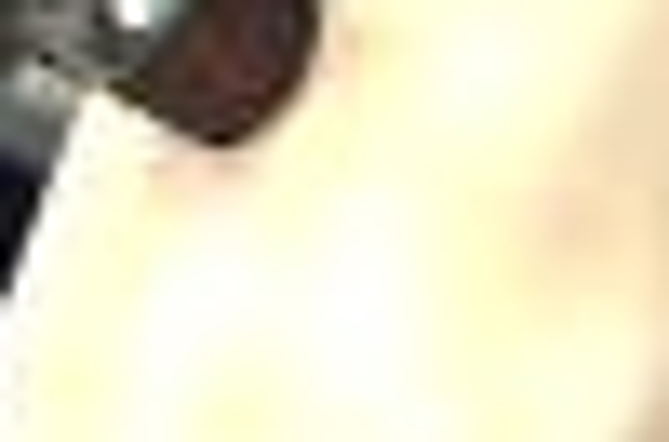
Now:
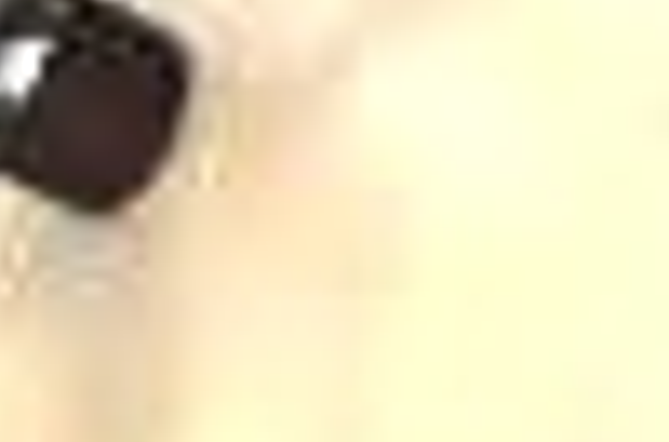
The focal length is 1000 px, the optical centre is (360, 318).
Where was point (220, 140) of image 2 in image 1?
[347, 90]
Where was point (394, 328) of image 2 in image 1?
[503, 289]
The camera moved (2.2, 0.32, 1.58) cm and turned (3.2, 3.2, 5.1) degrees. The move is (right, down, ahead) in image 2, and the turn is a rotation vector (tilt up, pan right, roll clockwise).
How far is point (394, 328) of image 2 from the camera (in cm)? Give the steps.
Match in image 1: (503, 289)
Lens distortion: small
With the camera's turn undone = (503, 289) rotated by (-3.2, -3.2, -5.1) degrees = (446, 335)
Disparity in x = 446 - 394 = 52 px
Pixels from centre = 446 - 360 = 86 px
Depth = (focal length * move right - pixels from centre * move ahead) / disparity = (1000 * 2.2 - 86 * 1.58) / 52 = (2200 - 135.88) / 52 = 2064.12 / 52 = 39.7 cm
